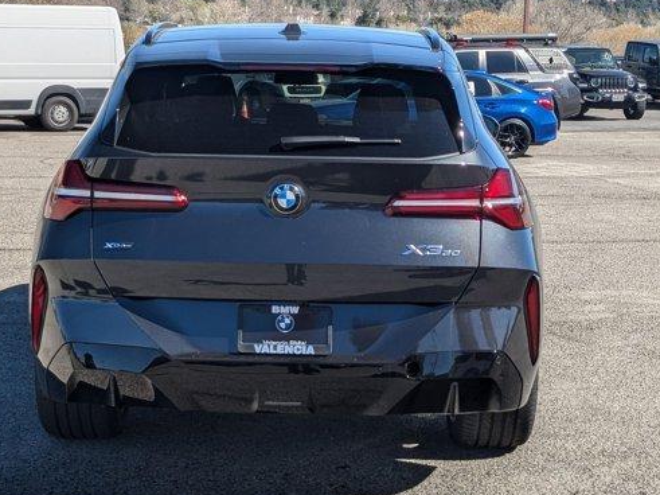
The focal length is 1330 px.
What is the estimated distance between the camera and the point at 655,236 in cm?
1193

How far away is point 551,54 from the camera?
27.7 m

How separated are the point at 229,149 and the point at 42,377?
112 centimetres

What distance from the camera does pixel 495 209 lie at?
4756mm

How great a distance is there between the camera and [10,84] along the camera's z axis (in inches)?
965

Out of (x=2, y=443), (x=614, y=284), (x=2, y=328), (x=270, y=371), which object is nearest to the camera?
(x=270, y=371)

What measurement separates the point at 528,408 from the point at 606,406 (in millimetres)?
1152

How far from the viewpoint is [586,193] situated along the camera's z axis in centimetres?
1541

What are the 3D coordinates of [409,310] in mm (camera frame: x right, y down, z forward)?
(277, 218, 4642)

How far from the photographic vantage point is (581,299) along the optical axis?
891 cm

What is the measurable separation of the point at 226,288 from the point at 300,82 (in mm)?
905

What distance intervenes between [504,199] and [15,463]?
7.16 feet

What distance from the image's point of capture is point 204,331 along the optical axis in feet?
15.1

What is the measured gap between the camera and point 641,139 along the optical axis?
24786 mm

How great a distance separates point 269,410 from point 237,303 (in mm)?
411

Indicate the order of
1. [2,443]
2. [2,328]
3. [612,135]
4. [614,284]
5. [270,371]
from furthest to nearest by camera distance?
[612,135], [614,284], [2,328], [2,443], [270,371]

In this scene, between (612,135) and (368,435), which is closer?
(368,435)

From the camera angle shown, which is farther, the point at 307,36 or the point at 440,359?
the point at 307,36

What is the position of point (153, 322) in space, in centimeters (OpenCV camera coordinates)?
(-62, 26, 464)

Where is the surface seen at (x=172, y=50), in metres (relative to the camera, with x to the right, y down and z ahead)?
(-0.62, -0.78, 5.28)

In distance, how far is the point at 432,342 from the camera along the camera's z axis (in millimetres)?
4634

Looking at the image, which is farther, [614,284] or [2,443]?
[614,284]

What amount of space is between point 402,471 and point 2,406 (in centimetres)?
197
